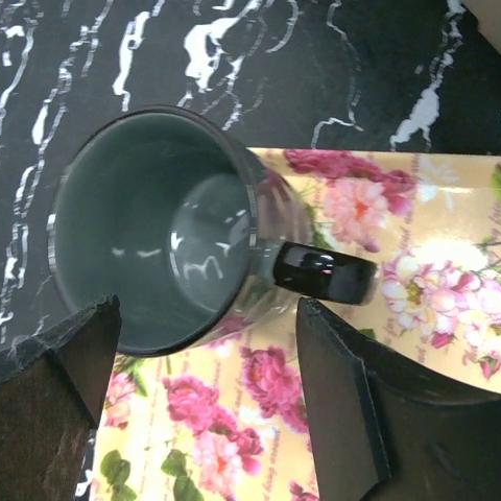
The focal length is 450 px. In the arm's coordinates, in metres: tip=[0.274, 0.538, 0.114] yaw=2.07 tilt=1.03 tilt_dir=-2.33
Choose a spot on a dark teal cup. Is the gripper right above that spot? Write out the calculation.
Dark teal cup: at (183, 232)
Where the gripper would land: (250, 305)
Offset right in the image ≈ -0.052 m
Offset up in the image ≈ 0.036 m
Image right, in the arm's axes = (cos(yaw), sin(yaw)) = (cos(2.07), sin(2.07)) = (-0.479, 0.878)
Image up, in the arm's axes = (-sin(yaw), cos(yaw)) = (-0.878, -0.479)
Move = offset right × image right + offset up × image up = -0.052 × (-0.479, 0.878) + 0.036 × (-0.878, -0.479) = (-0.007, -0.063) m
Goal = tip + move = (0.274, 0.538) + (-0.007, -0.063) = (0.267, 0.475) m
Distance to move = √((-0.007)² + (-0.063)²) = 0.063 m
Lined up (within 0.02 m)? 0.063 ≥ 0.02, so no
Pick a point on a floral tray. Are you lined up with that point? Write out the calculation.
Floral tray: at (469, 223)
Where the gripper would land: (250, 305)
Offset right in the image ≈ 0.080 m
Offset up in the image ≈ 0.034 m
Image right, in the arm's axes = (cos(yaw), sin(yaw)) = (cos(2.07), sin(2.07)) = (-0.479, 0.878)
Image up, in the arm's axes = (-sin(yaw), cos(yaw)) = (-0.878, -0.479)
Move = offset right × image right + offset up × image up = 0.080 × (-0.479, 0.878) + 0.034 × (-0.878, -0.479) = (-0.068, 0.054) m
Goal = tip + move = (0.274, 0.538) + (-0.068, 0.054) = (0.206, 0.592) m
Distance to move = √((-0.068)² + 0.054²) = 0.087 m
Lined up (within 0.02 m)? 0.087 ≥ 0.02, so no
